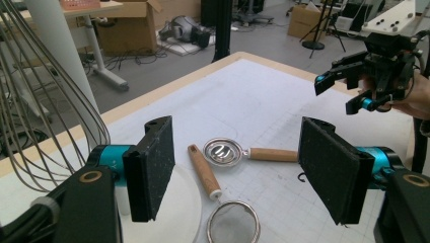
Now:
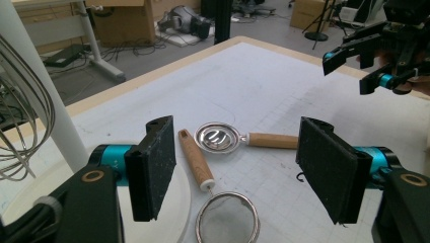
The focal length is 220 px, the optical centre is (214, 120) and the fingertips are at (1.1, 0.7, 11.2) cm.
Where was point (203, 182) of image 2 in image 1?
[212, 192]
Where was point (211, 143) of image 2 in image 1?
[217, 157]
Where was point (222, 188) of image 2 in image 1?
[228, 197]
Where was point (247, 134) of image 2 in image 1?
[249, 149]
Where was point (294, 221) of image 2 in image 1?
[289, 225]
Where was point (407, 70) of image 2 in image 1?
[384, 95]
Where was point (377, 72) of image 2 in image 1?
[360, 96]
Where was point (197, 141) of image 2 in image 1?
[205, 155]
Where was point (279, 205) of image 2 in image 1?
[276, 211]
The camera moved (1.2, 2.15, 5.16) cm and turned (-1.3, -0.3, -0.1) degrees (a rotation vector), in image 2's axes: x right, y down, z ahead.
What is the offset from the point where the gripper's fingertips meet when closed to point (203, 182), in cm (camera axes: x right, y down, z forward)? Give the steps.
Same point in image 1: (212, 192)
Lens distortion: small
Without the rotation = (212, 192) rotated by (1.3, 0.3, 0.1) degrees = (213, 187)
Shift in x = 213 - 203 = 10 px
Pixels from centre = 213 - 214 = -1 px
Depth = (focal length * move right - pixels from centre * move ahead) / shift = (220 * 1.2 - (-1) * 5.16) / 10 = (264 - (-5.16)) / 10 = 269.16 / 10 = 26.9 cm
Right of the camera = (x - centre x) * depth / focal length = (203 - 214) * 26.9 / 220 = -1.3 cm
Down from the camera = (y - centre y) * depth / focal length = (182 - 120) * 26.9 / 220 = 7.6 cm
From the fingertips = (right, down, depth) - fingertips = (-1.3, 7.6, 26.9) - (1.1, 0.7, 11.2) = (-2.4, 6.9, 15.7) cm
Would closing now pinch that exact spot? no
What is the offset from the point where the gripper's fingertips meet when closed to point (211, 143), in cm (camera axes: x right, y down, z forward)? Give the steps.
Same point in image 1: (217, 157)
Lens distortion: small
Without the rotation = (217, 157) rotated by (1.3, 0.3, 0.1) degrees = (218, 152)
Shift in y = 152 - 143 = 9 px, too small to triangulate
Estimated depth ≈ 33.7 cm
Right of the camera = (x - centre x) * depth / focal length = (211 - 214) * 33.7 / 220 = -0.5 cm
Down from the camera = (y - centre y) * depth / focal length = (143 - 120) * 33.7 / 220 = 3.5 cm
From the fingertips = (right, down, depth) - fingertips = (-0.5, 3.5, 33.7) - (1.1, 0.7, 11.2) = (-1.6, 2.8, 22.5) cm
Would closing now pinch that exact spot? no
